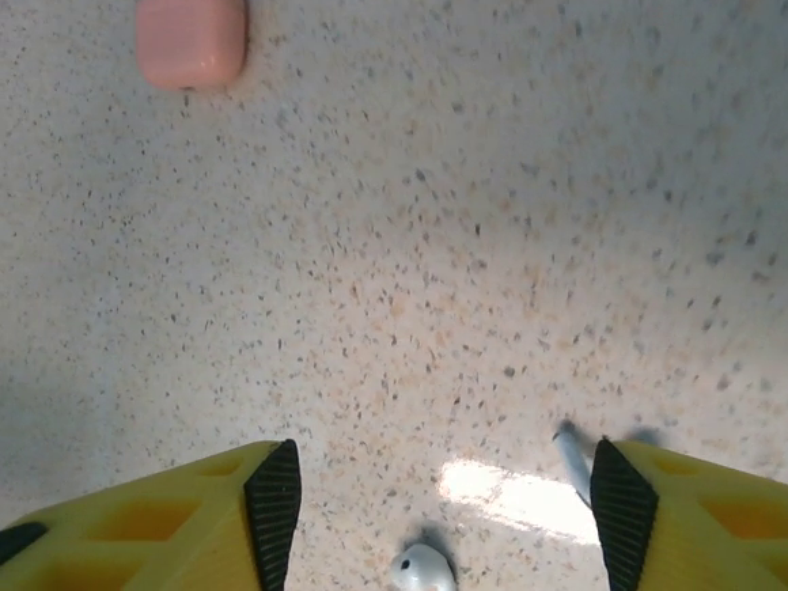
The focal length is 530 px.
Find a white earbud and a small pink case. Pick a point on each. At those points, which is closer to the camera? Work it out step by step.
White earbud: at (421, 569), depth ≈ 18.3 cm
Small pink case: at (192, 19), depth ≈ 21.5 cm
Compare the depths: 18.3 < 21.5
Closer to the camera: white earbud
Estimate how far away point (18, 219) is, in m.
0.337
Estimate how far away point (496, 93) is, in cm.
17.3
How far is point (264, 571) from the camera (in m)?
0.078
